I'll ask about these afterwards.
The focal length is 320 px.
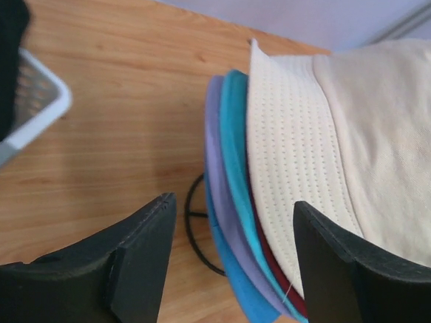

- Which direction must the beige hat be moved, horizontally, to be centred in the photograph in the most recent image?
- Left
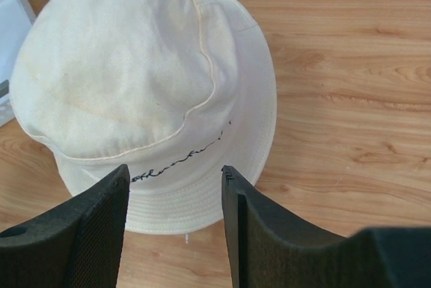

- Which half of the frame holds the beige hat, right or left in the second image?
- Left
